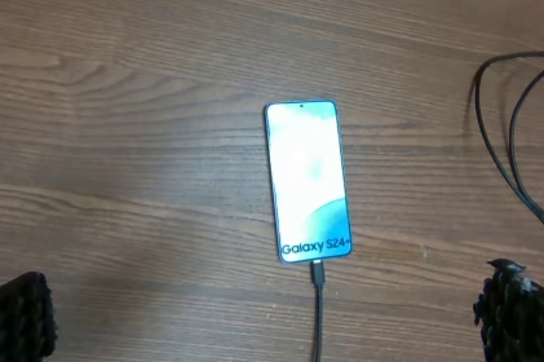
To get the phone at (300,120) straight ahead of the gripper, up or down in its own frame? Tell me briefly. You'd move down.
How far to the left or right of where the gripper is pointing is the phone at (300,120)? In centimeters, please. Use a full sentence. Taken left-right from the claw, the phone at (300,120) is located 4.6 cm to the right.
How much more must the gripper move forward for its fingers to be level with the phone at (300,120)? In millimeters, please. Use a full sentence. Ignoring sideways offset, the phone at (300,120) is ahead of the fingertips along the gripper's pointing direction by 319 mm.
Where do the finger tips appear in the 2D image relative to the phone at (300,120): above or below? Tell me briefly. In the 2D image, the finger tips are below the phone at (300,120).
